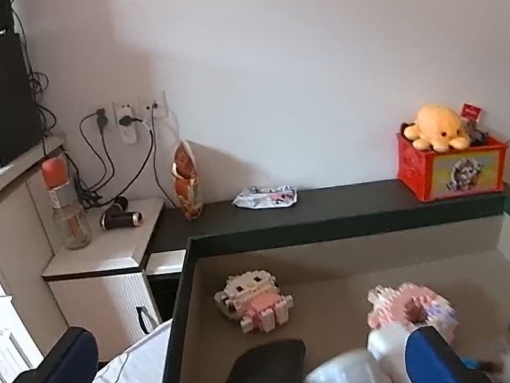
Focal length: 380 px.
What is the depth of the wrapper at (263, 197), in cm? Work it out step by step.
Actual size ~ 19.9 cm
Endpoints: (233, 199), (297, 196)
Size in the image = sqrt((297 - 233)**2 + (199 - 196)**2) = 64 px
Depth = focal length * actual size / size in the image = 380 * 19.9 / 64 = 118.2 cm
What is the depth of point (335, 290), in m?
0.290
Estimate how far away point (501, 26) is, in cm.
100.7
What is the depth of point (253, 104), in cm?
113.5
